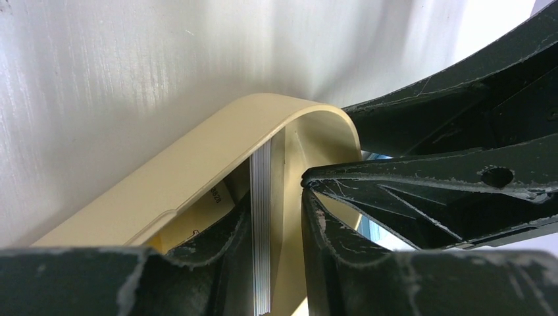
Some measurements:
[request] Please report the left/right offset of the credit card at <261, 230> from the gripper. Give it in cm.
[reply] 0.8 centimetres left.
